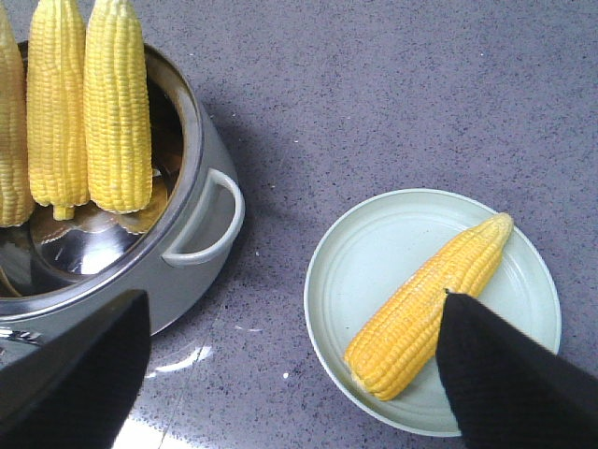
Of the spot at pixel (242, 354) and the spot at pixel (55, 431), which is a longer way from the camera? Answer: The spot at pixel (242, 354).
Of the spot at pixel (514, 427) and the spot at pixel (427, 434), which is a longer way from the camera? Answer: The spot at pixel (427, 434).
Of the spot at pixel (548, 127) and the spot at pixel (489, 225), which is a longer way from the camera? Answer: The spot at pixel (548, 127).
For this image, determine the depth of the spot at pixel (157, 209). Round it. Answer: 41cm.
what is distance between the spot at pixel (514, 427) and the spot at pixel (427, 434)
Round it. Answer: 27cm.
